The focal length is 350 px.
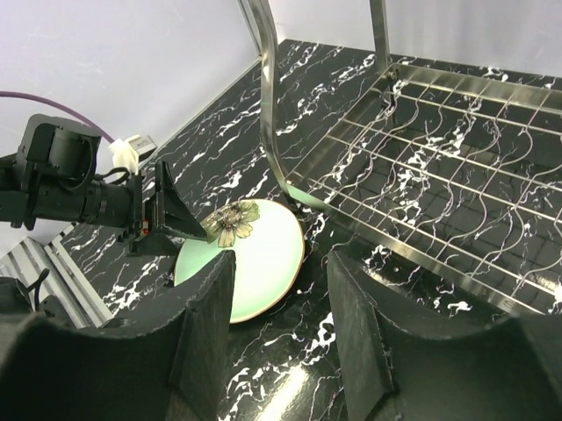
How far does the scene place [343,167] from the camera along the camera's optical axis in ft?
1.82

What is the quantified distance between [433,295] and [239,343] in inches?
9.56

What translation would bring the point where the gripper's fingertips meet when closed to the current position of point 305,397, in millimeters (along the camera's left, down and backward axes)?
(-24, 182, -224)

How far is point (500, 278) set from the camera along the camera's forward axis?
1.259 feet

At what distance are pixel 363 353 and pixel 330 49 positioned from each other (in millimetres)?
807

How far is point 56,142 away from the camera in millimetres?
369

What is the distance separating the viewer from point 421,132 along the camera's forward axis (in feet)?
1.79

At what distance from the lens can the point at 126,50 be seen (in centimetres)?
69.8

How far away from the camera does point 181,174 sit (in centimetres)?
67.5

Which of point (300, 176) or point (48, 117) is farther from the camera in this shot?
point (300, 176)

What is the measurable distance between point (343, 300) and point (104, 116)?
2.510ft

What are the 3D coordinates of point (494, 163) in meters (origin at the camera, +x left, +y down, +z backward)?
(-0.291, -0.070, -0.471)

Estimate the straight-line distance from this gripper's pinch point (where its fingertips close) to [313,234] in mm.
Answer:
351

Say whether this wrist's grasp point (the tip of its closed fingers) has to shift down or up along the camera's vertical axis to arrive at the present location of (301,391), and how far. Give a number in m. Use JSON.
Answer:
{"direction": "down", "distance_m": 0.178}

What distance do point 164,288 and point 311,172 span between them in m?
0.29

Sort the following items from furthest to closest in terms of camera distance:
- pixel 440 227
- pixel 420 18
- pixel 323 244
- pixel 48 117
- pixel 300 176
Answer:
pixel 420 18 → pixel 300 176 → pixel 323 244 → pixel 440 227 → pixel 48 117

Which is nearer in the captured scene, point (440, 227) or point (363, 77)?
point (440, 227)

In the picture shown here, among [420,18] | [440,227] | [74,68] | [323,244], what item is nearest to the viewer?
[440,227]

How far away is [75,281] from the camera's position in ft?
1.95

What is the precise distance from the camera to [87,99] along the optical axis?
0.69 m

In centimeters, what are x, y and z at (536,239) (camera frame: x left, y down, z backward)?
(-29.3, 3.0, -39.6)

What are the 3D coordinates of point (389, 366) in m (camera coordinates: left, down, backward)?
(-0.020, 0.029, -0.065)

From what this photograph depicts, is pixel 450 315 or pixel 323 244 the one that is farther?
pixel 323 244

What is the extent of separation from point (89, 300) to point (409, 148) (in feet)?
1.87

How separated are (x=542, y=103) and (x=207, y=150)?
1.859 ft

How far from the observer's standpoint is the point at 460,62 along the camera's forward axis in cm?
61.2

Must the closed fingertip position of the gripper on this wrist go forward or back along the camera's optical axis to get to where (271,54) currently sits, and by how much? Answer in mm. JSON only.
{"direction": "forward", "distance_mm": 222}
